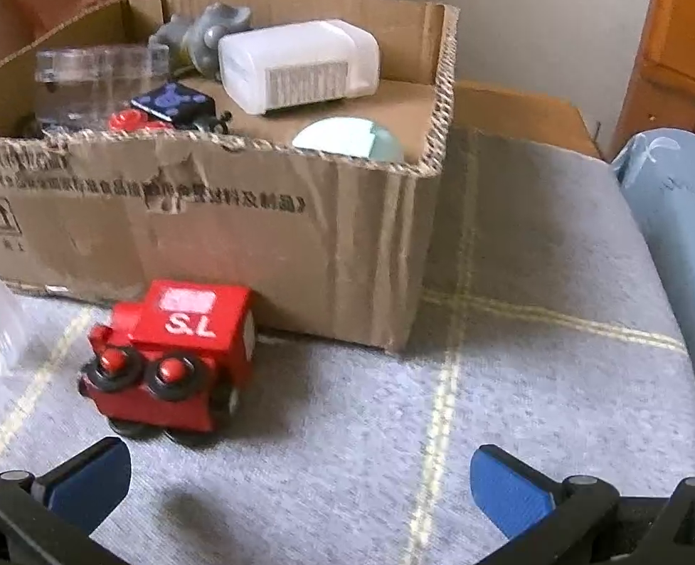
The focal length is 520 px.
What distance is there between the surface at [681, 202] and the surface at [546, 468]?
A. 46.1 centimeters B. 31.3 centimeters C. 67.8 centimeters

A

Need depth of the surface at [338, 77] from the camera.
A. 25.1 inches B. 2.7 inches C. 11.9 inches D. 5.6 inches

C

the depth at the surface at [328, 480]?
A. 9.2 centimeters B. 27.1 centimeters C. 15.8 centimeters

C

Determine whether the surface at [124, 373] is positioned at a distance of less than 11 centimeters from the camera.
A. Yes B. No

B

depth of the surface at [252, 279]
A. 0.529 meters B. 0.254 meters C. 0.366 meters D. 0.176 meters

D

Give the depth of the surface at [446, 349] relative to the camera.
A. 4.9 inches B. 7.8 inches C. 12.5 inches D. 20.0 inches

B

